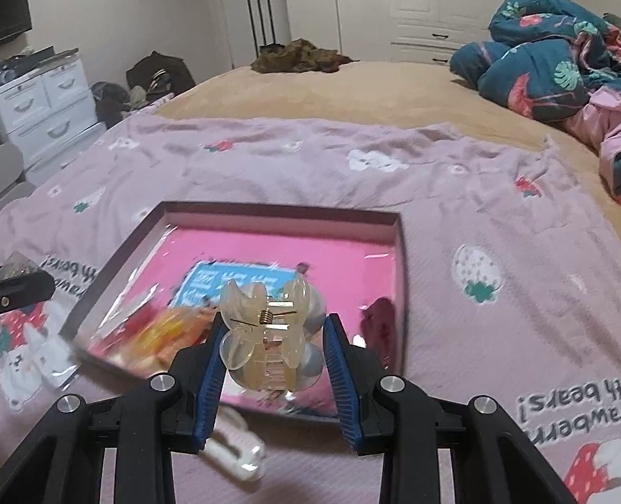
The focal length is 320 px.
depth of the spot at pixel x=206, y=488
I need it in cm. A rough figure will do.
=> roughly 17 cm
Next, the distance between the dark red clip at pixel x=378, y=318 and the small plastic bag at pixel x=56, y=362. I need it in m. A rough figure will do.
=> roughly 0.31 m
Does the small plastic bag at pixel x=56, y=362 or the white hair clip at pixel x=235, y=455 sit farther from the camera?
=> the small plastic bag
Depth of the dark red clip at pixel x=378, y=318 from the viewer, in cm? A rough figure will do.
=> roughly 25 cm
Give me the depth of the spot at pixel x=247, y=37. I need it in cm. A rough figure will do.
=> roughly 270 cm
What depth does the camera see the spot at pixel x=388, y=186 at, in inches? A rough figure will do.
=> roughly 17 in
